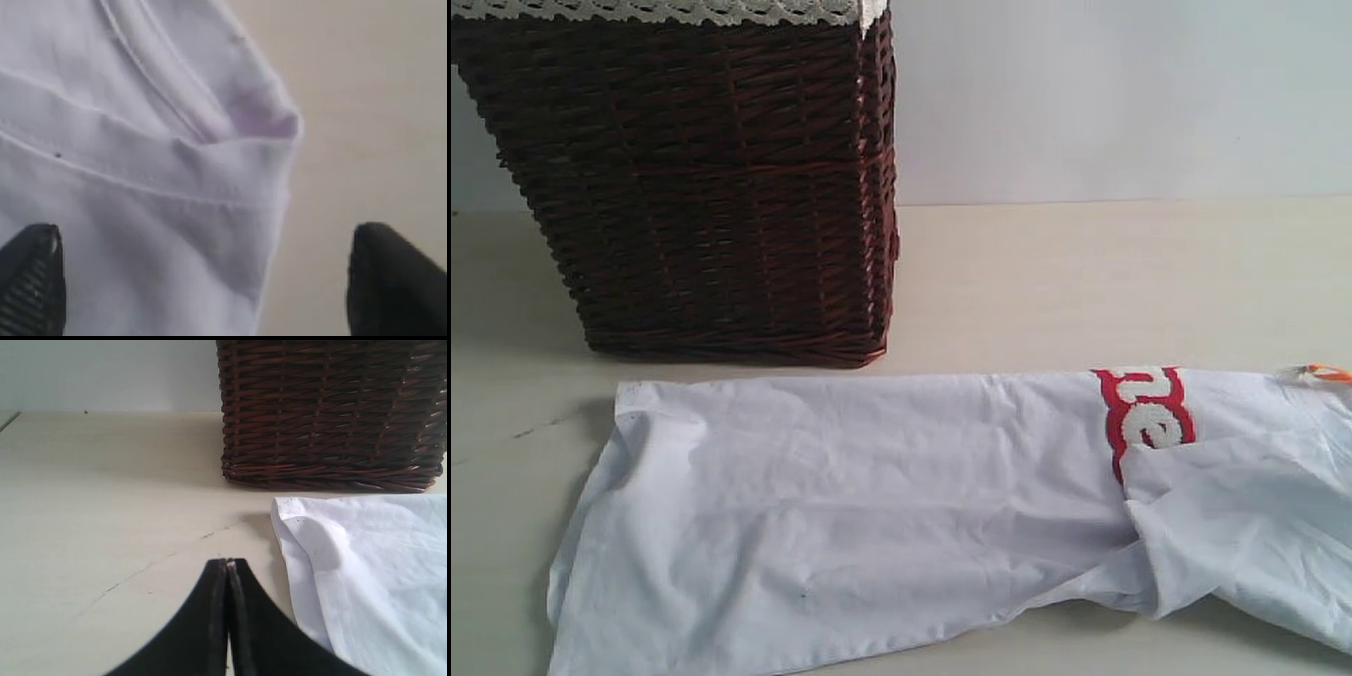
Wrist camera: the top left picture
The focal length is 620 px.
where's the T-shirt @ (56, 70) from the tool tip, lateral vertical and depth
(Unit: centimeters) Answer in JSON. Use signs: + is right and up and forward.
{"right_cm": -3.8, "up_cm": 2.6, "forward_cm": 4.5}

